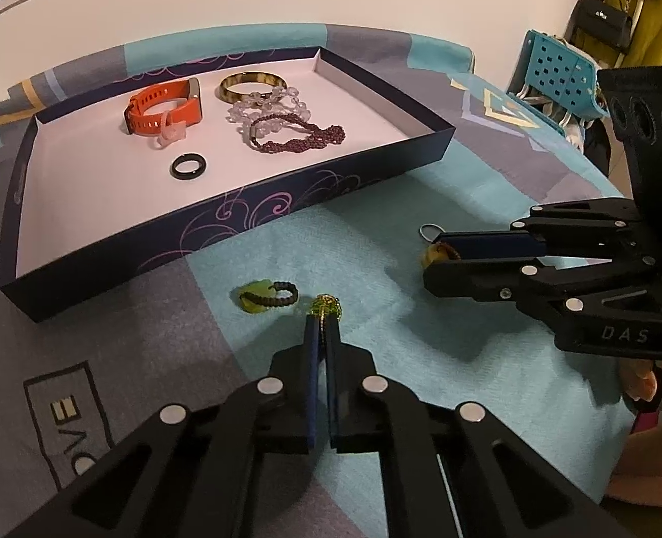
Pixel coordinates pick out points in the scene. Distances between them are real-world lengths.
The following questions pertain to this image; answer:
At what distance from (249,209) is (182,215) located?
0.035 meters

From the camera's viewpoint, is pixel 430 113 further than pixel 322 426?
Yes

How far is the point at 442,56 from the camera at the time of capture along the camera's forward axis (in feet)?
1.482

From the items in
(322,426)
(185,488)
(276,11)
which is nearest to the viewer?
(185,488)

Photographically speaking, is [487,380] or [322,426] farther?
[487,380]

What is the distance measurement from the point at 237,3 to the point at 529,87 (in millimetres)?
832

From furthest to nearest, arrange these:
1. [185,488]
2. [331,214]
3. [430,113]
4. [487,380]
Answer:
[430,113], [331,214], [487,380], [185,488]

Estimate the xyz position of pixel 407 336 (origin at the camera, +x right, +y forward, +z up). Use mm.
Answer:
(35, 139, -31)

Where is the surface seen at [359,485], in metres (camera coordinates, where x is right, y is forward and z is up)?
(0.012, 0.098, -0.083)

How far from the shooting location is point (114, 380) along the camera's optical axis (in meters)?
0.100

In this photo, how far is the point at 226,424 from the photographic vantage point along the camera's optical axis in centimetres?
6.6

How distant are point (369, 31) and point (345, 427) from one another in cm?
48.1

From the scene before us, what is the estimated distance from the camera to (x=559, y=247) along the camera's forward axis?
0.451ft

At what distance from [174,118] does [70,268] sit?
0.135m

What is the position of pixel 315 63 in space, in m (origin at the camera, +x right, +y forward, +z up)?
(-0.015, 0.289, 0.224)

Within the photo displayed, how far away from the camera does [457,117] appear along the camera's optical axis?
0.293 meters

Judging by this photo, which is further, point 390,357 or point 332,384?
point 390,357

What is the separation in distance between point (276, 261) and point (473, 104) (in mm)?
355

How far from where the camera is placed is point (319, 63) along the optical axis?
0.942 ft

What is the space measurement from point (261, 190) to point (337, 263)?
0.169 ft

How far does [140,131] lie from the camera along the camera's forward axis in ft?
0.591

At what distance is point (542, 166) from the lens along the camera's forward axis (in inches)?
11.00

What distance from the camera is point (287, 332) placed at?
0.426ft
